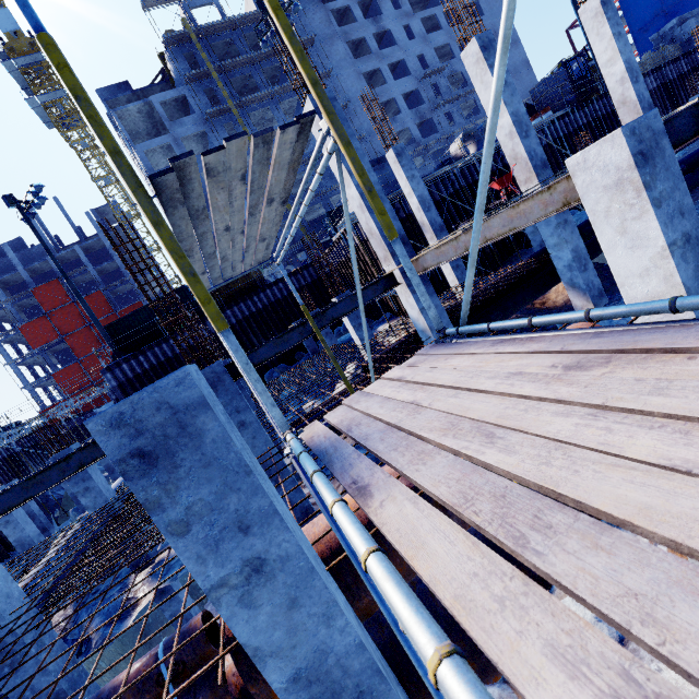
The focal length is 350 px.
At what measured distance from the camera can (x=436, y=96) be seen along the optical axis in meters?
50.0

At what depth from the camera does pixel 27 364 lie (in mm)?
54688

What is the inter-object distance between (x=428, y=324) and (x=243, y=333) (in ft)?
58.7

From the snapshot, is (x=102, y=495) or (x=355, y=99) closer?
(x=102, y=495)

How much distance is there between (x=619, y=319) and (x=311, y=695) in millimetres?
10830

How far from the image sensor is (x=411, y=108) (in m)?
49.7

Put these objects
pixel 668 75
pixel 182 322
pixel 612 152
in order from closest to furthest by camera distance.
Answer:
pixel 612 152, pixel 182 322, pixel 668 75

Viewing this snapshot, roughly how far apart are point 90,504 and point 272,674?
11136 millimetres

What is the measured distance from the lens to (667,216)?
11.6 feet

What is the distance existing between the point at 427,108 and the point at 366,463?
56792 millimetres

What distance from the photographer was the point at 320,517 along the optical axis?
14.9ft

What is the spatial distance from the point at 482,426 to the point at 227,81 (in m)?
50.2

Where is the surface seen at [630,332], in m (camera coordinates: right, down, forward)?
(1.16, -0.07, 1.44)

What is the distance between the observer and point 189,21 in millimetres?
36156

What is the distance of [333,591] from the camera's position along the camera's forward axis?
8.32 ft

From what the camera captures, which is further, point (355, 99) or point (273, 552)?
point (355, 99)

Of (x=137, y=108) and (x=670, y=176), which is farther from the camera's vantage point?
(x=137, y=108)

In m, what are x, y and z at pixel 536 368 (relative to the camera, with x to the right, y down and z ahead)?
(0.87, 0.09, 1.62)

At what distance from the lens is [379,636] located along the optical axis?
3854mm

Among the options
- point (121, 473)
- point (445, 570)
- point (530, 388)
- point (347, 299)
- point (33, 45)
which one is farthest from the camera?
point (33, 45)

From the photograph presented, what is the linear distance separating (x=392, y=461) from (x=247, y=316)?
77.6 feet

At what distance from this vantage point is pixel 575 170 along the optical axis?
388 centimetres

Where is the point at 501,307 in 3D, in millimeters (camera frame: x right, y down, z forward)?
(5034, -1389, 11547)
